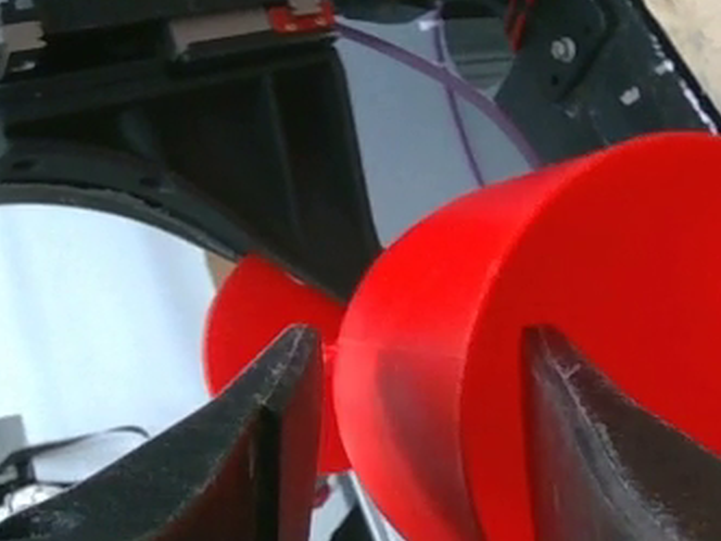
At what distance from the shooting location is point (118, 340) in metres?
2.831

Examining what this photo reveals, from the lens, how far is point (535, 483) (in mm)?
119

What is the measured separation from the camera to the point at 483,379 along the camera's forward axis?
0.136 m

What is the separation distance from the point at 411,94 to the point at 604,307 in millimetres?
567

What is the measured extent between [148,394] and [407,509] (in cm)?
270.3

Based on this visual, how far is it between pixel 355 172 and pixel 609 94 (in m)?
0.266

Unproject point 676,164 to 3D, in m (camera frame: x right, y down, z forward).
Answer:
(0.049, -0.016, 0.143)

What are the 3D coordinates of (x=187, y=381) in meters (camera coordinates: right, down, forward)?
(-0.499, 0.322, 2.820)

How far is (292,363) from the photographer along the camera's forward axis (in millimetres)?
121

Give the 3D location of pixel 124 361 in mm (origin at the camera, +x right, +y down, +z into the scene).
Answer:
(-676, 262, 2801)

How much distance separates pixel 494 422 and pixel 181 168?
0.506 feet

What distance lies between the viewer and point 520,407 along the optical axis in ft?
0.453

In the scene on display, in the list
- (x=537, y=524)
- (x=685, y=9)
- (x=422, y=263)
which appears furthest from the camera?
(x=685, y=9)

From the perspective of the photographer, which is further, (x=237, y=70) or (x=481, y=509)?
(x=237, y=70)

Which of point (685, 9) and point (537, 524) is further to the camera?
point (685, 9)

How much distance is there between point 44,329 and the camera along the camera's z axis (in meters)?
2.793

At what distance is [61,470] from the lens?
2619 mm

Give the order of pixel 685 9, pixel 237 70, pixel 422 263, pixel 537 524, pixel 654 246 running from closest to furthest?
1. pixel 537 524
2. pixel 654 246
3. pixel 422 263
4. pixel 237 70
5. pixel 685 9

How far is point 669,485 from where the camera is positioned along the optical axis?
0.264ft

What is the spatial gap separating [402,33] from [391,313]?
546mm

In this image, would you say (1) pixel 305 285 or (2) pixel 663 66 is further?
(2) pixel 663 66

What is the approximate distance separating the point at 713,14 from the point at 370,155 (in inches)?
14.83

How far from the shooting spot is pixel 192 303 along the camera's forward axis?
9.655ft
